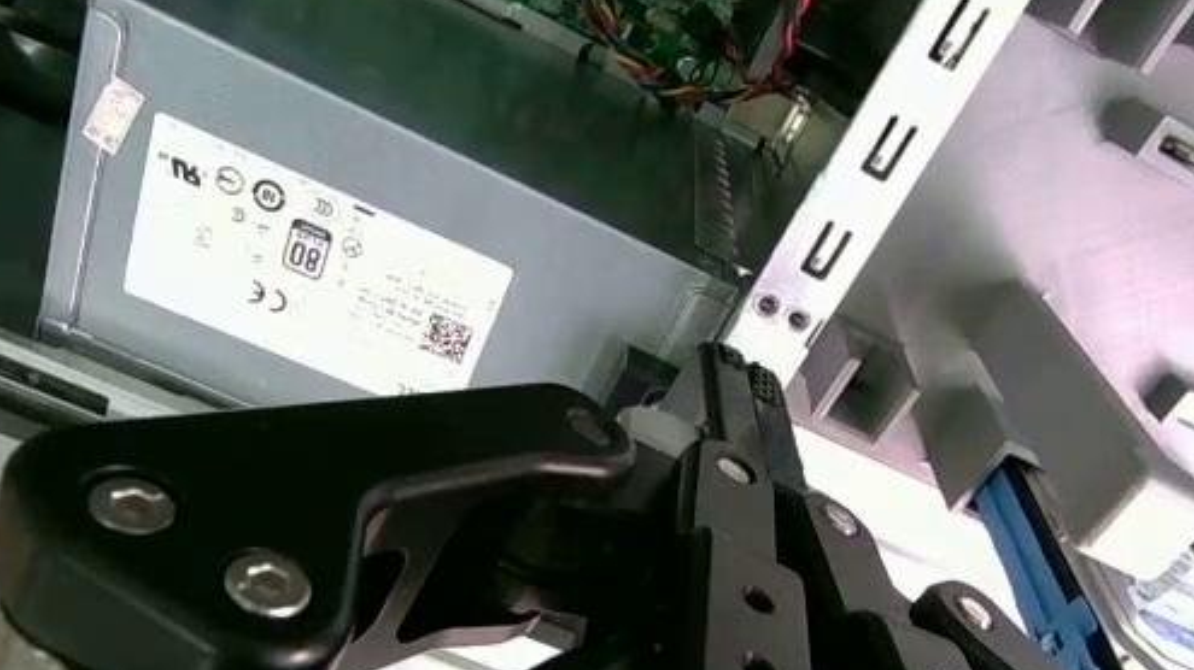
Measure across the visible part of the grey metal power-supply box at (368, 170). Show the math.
Actual size ≈ 17.3 cm
Edges: (64, 184), (717, 156)
Apparent size = √((717 - 64)² + (184 - 156)²) = 654 px
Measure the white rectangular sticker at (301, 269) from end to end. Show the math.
Actual size ≈ 7.7 cm
Edges: (140, 201), (481, 347)
Apparent size = √((481 - 140)² + (347 - 201)²) = 371 px
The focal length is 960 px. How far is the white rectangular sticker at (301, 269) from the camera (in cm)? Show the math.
Depth = focal length × actual size / apparent size = 960 × 7.7 / 371 = 19.9 cm
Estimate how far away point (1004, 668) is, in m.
0.109
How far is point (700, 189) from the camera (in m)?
0.255
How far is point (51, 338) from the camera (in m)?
0.215
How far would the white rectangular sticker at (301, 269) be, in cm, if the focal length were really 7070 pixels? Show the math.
Depth = focal length × actual size / apparent size = 7070 × 7.7 / 371 = 146.7 cm
